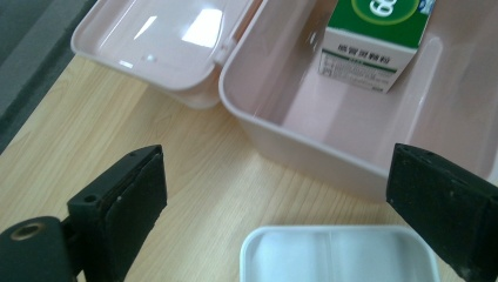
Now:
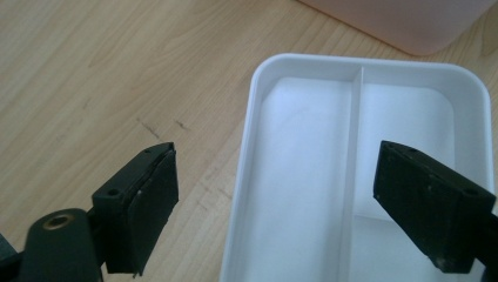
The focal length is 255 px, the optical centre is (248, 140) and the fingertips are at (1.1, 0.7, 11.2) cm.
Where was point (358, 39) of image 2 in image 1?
[324, 189]
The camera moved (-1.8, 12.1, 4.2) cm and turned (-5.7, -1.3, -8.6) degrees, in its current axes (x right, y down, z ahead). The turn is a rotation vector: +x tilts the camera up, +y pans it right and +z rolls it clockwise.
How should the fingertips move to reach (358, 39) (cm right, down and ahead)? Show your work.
Match in image 1: (324, 189)
Lens distortion: small
Without the rotation = (324, 189) rotated by (5.7, 1.3, 8.6) degrees = (323, 175)
Shift in y = 175 - 39 = 136 px
Pixels from centre = 175 - 140 = 35 px
Depth = (focal length * move down - pixels from centre * move ahead) / shift = (255 * 12.1 - 35 * 4.2) / 136 = (3085.5 - 147) / 136 = 2938.5 / 136 = 21.6 cm
Right of the camera ~ 9.5 cm
Down from the camera ~ -8.6 cm
From the fingertips = (right, down, depth) - fingertips = (9.5, -8.6, 21.6) - (1.1, 0.7, 11.2) = (8.4, -9.3, 10.4) cm
Between the fingers? no
